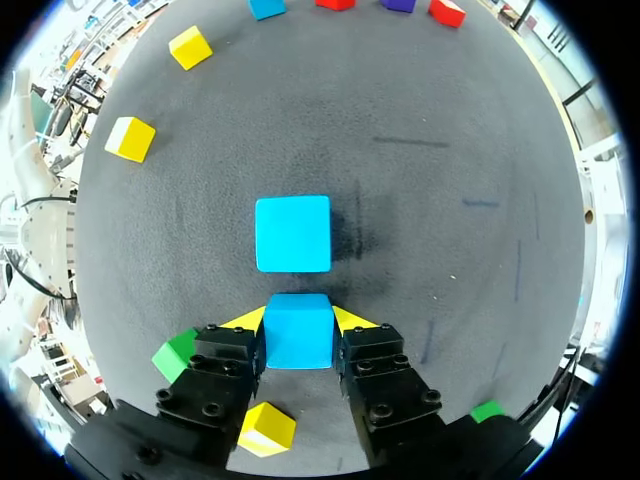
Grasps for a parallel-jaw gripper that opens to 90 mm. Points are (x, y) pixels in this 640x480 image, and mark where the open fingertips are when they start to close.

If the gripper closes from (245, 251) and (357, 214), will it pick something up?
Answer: Yes

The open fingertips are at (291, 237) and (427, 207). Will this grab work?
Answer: No

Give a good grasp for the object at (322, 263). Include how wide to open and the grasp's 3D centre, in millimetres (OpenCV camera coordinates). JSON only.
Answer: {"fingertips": [[251, 235], [354, 236]], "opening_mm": 52, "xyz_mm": [-2, 2, 104]}

